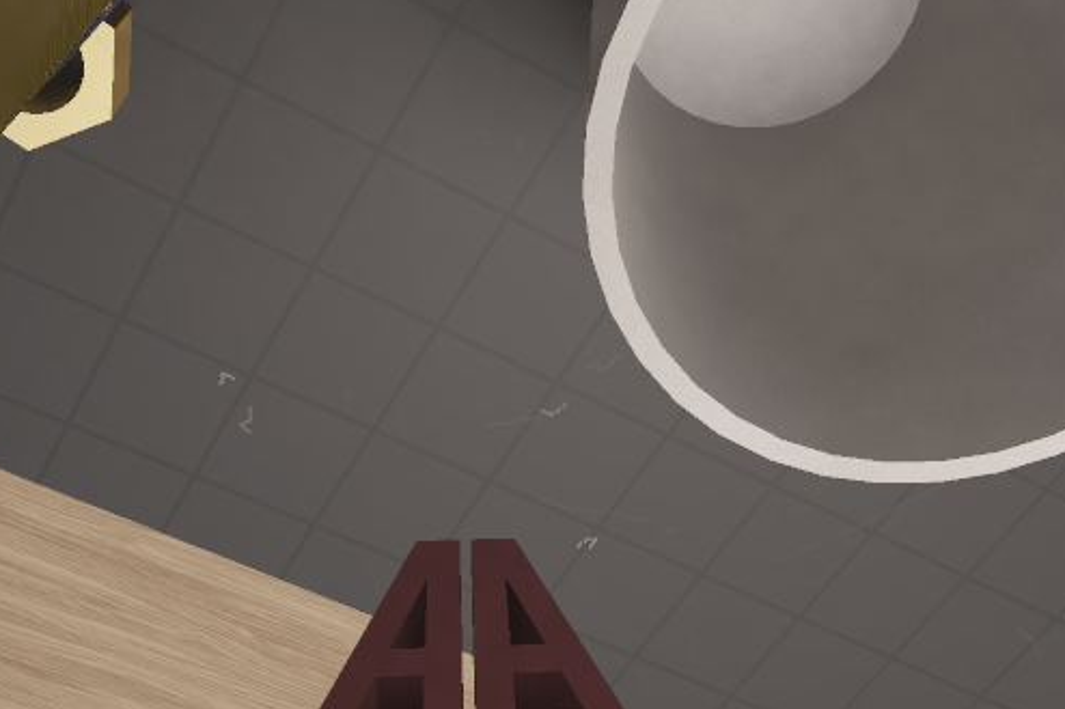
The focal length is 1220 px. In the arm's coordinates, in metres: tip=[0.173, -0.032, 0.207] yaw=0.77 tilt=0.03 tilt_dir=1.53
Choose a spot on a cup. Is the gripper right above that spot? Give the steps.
Cup: at (902, 108)
Going straight down, the gripper lands at: (438, 72)
Gap right in the image ≈ 0.076 m
Gap up in the image ≈ -0.002 m
Image right, in the arm's axes = (cos(yaw), sin(yaw)) = (cos(0.77), sin(0.77)) = (0.718, 0.696)
Image up, in the arm's axes = (-sin(yaw), cos(yaw)) = (-0.696, 0.718)
Move = gap right * image right + gap up * image up = 0.076 * (0.718, 0.696) + (-0.002) * (-0.696, 0.718) = (0.056, 0.051) m
Target = tip + move = (0.173, -0.032) + (0.056, 0.051) = (0.229, 0.019) m
Distance to move = sqrt(0.056^2 + 0.051^2) = 0.076 m
Lined up (within 0.02 m)? 0.076 >= 0.02, so no
